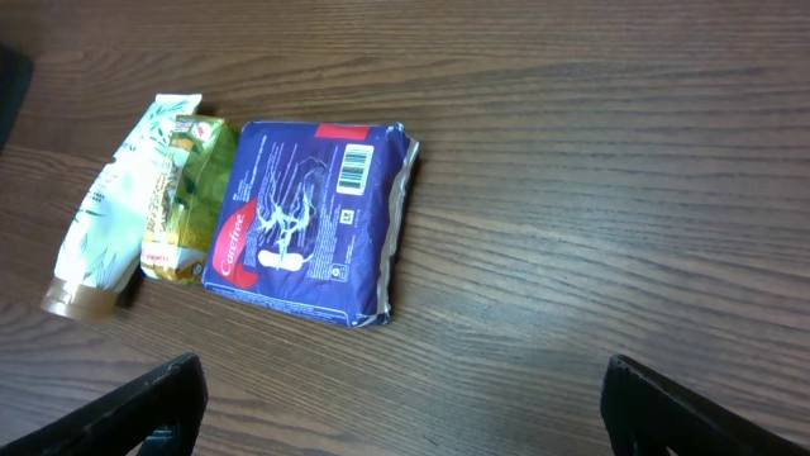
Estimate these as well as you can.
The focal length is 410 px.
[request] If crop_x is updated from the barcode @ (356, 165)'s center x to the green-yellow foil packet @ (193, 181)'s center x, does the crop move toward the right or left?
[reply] left
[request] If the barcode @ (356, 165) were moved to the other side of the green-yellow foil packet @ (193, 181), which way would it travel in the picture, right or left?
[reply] left
